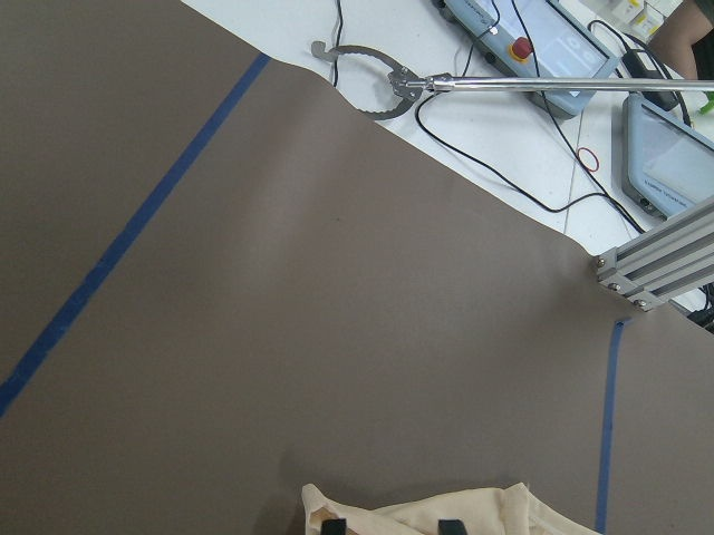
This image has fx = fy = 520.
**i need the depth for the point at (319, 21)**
about 65.2 cm

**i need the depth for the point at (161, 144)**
about 37.5 cm

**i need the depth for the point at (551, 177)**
about 71.8 cm

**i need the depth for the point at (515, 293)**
about 45.3 cm

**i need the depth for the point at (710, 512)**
about 43.7 cm

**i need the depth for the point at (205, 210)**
about 36.7 cm

